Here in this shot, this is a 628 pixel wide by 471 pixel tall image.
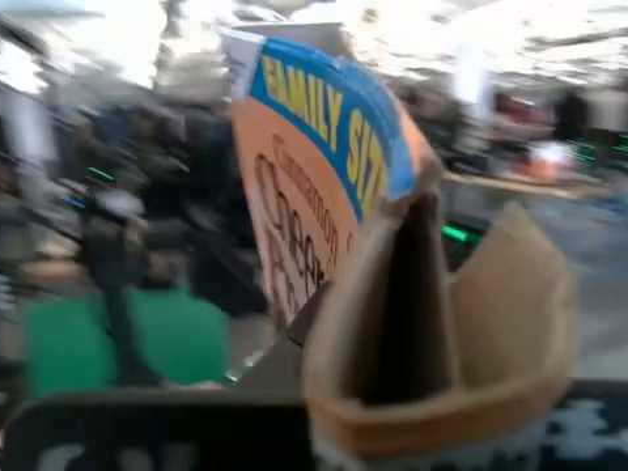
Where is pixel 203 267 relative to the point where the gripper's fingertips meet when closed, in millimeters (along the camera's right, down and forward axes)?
(-99, 9, 245)

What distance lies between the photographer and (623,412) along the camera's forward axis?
0.035m

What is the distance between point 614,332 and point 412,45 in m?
3.203

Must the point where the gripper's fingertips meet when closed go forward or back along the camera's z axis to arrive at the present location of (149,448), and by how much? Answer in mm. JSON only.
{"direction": "back", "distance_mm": 76}

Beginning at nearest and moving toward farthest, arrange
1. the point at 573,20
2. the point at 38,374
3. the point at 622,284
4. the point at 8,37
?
the point at 38,374 < the point at 8,37 < the point at 622,284 < the point at 573,20

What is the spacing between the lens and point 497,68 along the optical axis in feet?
13.808

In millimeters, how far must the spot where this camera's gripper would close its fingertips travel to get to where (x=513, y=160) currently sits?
4533

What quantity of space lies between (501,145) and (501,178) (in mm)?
427

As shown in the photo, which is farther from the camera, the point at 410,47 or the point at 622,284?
the point at 410,47

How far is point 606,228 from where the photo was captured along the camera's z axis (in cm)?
354.5

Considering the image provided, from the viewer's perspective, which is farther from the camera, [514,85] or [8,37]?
[514,85]

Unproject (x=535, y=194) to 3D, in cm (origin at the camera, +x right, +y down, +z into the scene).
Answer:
(172.5, -32.2, 338.0)

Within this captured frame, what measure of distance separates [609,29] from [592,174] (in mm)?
1478

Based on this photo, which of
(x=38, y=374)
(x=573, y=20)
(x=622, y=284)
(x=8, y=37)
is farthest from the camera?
(x=573, y=20)

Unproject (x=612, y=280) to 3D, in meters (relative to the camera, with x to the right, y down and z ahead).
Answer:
(2.467, 0.373, 3.607)

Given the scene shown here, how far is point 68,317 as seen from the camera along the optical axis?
5.899 ft

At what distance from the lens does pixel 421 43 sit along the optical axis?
14.493ft

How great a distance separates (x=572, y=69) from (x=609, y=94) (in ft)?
1.304

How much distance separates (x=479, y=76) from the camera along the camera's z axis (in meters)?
4.256

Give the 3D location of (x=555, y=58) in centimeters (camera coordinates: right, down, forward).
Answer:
(227.1, -167.2, 407.3)

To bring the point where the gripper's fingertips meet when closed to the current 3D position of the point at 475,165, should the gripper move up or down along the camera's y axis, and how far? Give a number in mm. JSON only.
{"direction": "up", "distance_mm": 711}

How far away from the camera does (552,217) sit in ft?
11.098

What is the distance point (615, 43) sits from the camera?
155.13 inches

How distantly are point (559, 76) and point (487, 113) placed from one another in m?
0.691

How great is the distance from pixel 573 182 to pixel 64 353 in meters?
3.627

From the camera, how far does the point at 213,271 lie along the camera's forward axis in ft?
1.159

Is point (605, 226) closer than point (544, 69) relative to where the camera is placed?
Yes
